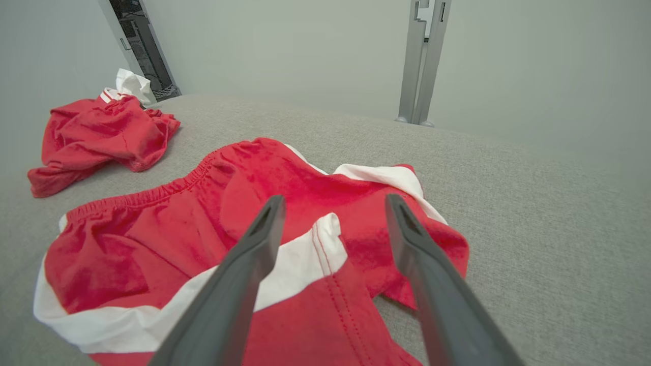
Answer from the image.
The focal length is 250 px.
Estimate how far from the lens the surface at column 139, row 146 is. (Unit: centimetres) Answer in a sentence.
The surface at column 139, row 146 sits 31 centimetres from the camera.
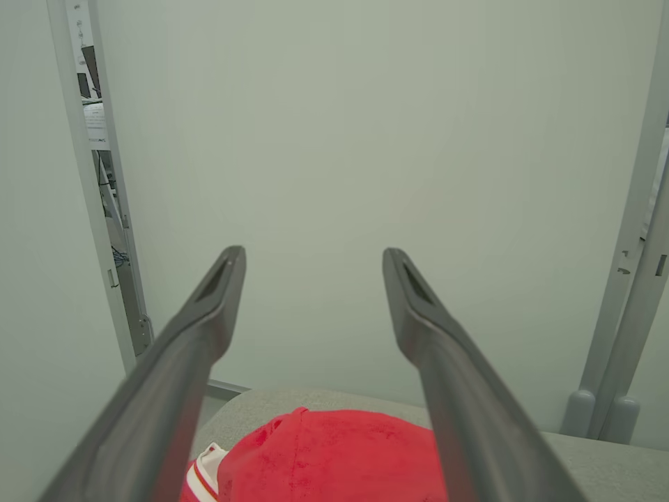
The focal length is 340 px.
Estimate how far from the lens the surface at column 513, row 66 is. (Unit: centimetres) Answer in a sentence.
The surface at column 513, row 66 sits 50 centimetres from the camera.
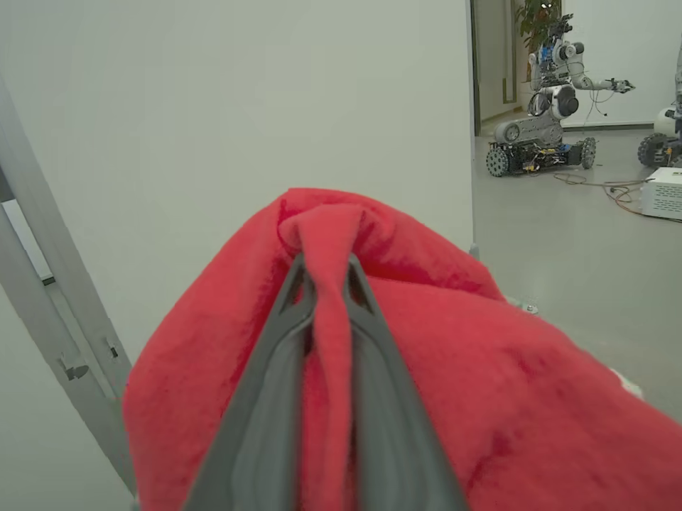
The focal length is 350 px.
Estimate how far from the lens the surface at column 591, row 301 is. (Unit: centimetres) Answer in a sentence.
The surface at column 591, row 301 sits 127 centimetres from the camera.
